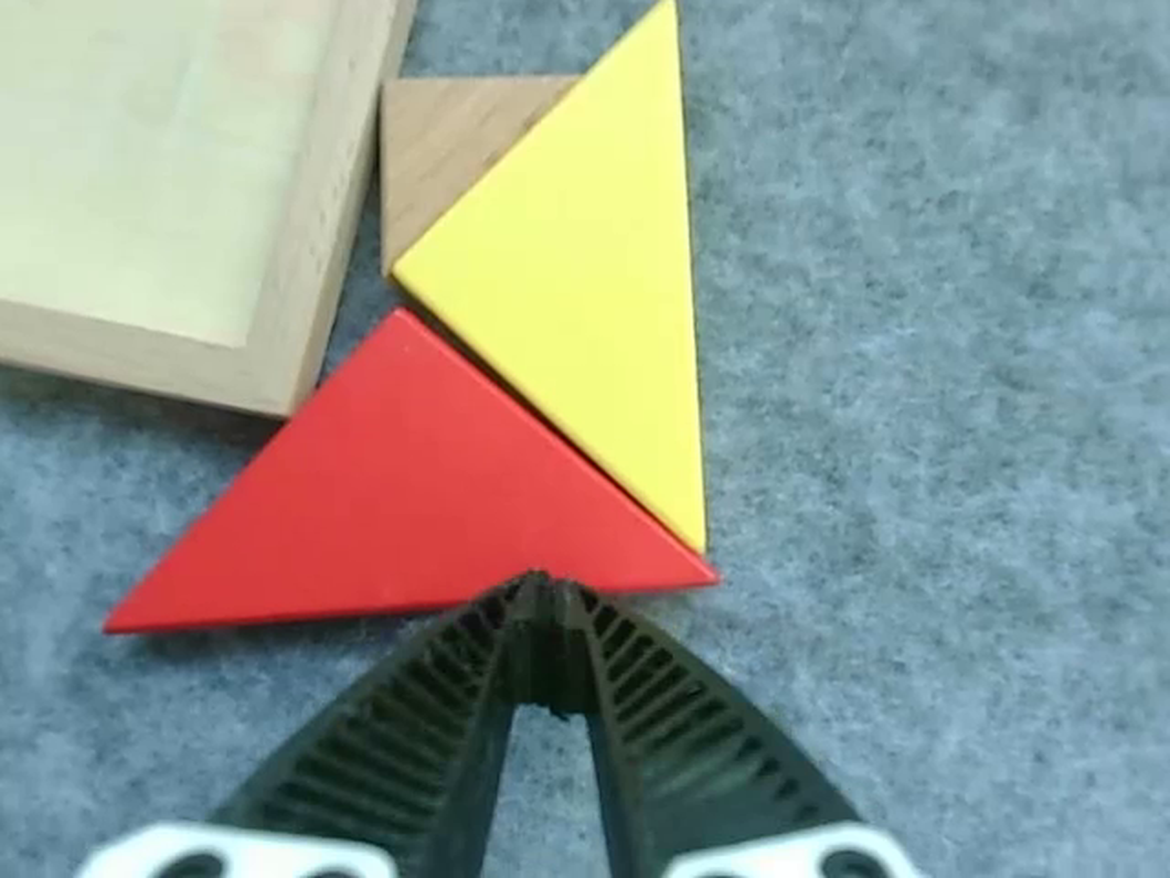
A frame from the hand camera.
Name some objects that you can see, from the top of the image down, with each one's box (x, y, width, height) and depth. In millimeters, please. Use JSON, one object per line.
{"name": "yellow triangle block", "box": [393, 0, 313, 552], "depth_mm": 134}
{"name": "wooden tray", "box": [0, 0, 415, 415], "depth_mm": 142}
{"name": "wooden triangle block", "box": [380, 77, 196, 197], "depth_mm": 138}
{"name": "red triangle block", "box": [104, 311, 614, 322], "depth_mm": 127}

